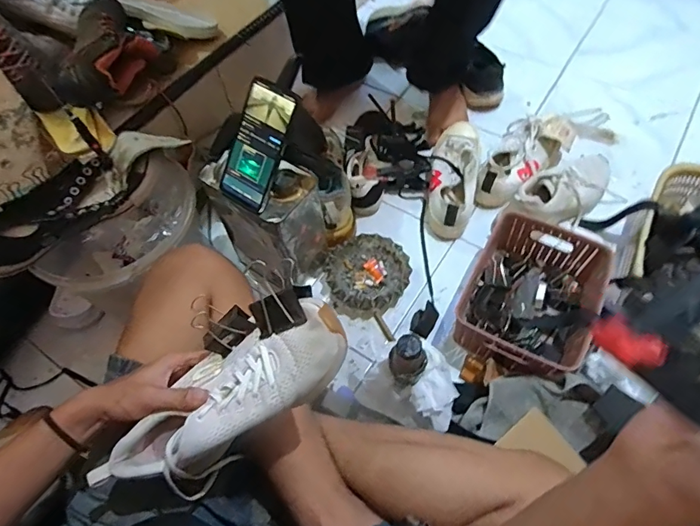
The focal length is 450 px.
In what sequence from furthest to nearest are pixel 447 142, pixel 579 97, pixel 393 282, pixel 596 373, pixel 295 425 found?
1. pixel 579 97
2. pixel 447 142
3. pixel 393 282
4. pixel 596 373
5. pixel 295 425

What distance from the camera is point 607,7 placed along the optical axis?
48.74 inches

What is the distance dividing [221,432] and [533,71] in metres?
1.088

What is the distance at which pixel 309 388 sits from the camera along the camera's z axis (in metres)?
0.419

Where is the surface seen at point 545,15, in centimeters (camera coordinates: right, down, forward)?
(52.6, -66.6, 120.3)

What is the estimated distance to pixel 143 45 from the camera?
822 millimetres

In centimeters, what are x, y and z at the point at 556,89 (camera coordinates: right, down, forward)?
(49.5, -41.6, 106.9)

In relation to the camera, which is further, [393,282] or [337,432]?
[393,282]

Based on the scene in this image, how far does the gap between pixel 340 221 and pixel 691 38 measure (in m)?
1.105

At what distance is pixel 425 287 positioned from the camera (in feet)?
2.642

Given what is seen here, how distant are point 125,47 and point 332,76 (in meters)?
0.439

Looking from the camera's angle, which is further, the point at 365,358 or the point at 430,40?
the point at 430,40

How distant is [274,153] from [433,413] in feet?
1.370

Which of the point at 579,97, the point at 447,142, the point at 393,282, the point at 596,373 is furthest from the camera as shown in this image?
the point at 579,97

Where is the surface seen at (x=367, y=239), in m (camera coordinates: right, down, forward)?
(0.032, -0.044, 0.835)

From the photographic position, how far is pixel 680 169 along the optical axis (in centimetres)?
83.3

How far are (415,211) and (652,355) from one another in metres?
0.728

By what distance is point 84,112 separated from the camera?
82.0cm

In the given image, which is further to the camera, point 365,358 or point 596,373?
point 365,358

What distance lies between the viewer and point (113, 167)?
660 mm

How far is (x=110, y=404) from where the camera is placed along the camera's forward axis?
0.435m

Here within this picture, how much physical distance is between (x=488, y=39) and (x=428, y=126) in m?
0.332

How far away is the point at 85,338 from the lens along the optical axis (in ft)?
2.514
